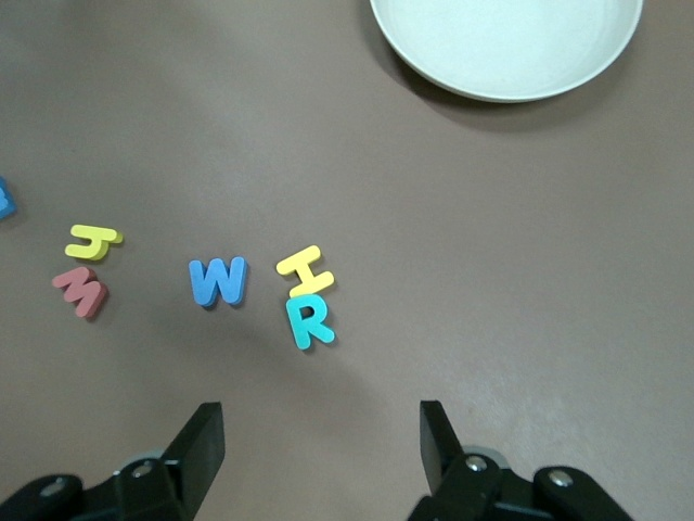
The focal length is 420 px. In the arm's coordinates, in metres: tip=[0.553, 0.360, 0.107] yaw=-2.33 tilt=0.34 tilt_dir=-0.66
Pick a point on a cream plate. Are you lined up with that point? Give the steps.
Cream plate: at (510, 43)
Where the gripper would land: (338, 392)
Gap right in the picture ~ 0.135 m
Gap up in the picture ~ 0.254 m
Picture right, in the arm's axes = (cos(yaw), sin(yaw)) = (cos(-2.33), sin(-2.33)) = (-0.688, -0.725)
Picture up, in the arm's axes = (-sin(yaw), cos(yaw)) = (0.725, -0.688)
Move = gap right * picture right + gap up * picture up = 0.135 * (-0.688, -0.725) + 0.254 * (0.725, -0.688) = (0.091, -0.273) m
Target = tip + move = (0.553, 0.360) + (0.091, -0.273) = (0.644, 0.087) m
Length of the move = sqrt(0.091**2 + (-0.273)**2) = 0.288 m
Lined up (within 0.02 m)? 0.288 >= 0.02, so no
